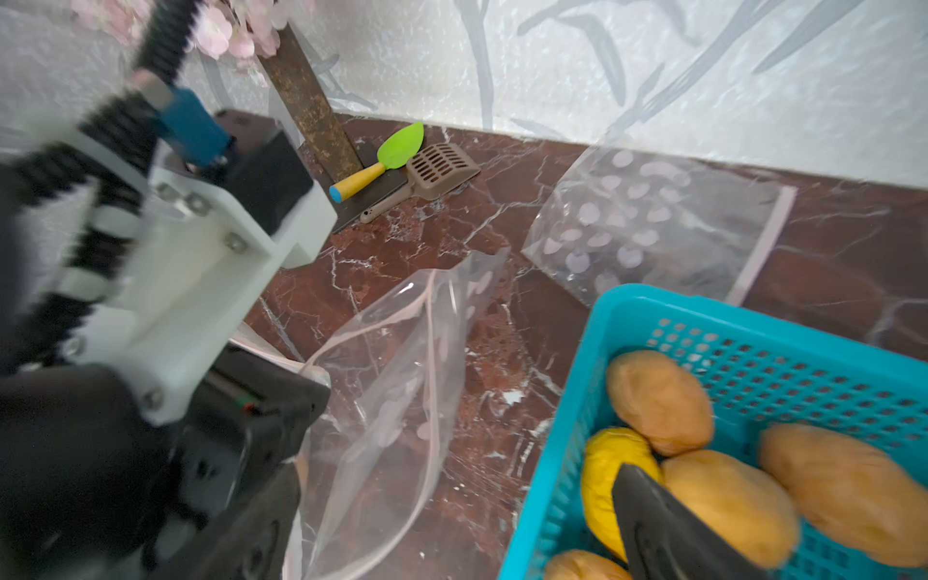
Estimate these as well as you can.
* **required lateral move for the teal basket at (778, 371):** Right
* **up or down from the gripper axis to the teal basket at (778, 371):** Down
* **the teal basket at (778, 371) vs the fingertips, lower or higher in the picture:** Higher
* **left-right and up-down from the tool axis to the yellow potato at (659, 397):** Right 6.2 inches and down 3.7 inches
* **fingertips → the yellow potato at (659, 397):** 8.9 inches
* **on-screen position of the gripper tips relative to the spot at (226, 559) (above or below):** Above
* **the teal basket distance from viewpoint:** 9.4 inches
